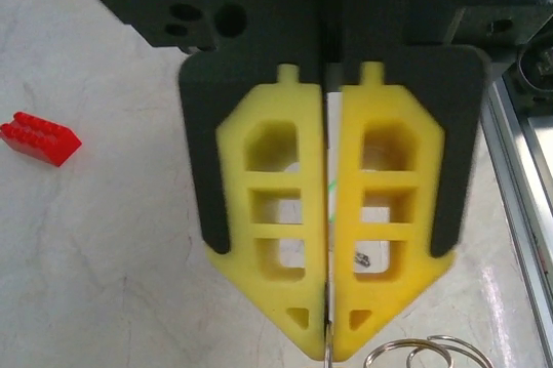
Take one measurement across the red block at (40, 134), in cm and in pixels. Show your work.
Actual span: about 3.6 cm
Edges: (32, 157), (46, 120)
Apparent span = sqrt((46 - 32)^2 + (157 - 120)^2) = 40 px
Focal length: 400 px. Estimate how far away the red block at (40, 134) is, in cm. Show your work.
Depth = focal length * actual span / apparent span = 400 * 3.6 / 40 = 36.0 cm
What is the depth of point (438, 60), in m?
0.07
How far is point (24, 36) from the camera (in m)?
0.48
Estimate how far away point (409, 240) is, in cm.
8.1
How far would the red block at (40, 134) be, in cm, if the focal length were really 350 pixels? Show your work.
Depth = focal length * actual span / apparent span = 350 * 3.6 / 40 = 31.5 cm
